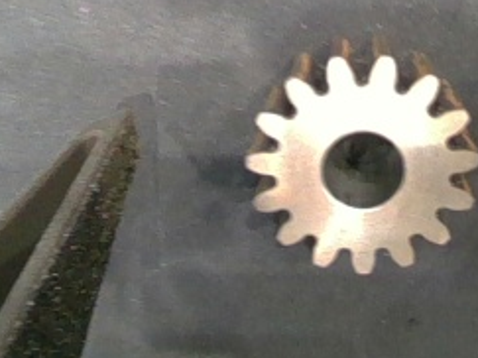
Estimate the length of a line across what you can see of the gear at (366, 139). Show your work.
True span ~ 3.7 cm
Endpoints: (346, 249), (384, 50)
Span in the image = sqrt((384 - 346)**2 + (249 - 50)**2) = 203 px
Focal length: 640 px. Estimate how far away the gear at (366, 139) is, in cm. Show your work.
Distance = focal length * true span / span in the image = 640 * 3.7 / 203 = 11.7 cm
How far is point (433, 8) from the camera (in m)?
0.13
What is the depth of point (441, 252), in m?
0.15
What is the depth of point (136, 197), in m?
0.15
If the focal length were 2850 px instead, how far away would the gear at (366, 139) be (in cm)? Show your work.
Distance = focal length * true span / span in the image = 2850 * 3.7 / 203 = 51.9 cm
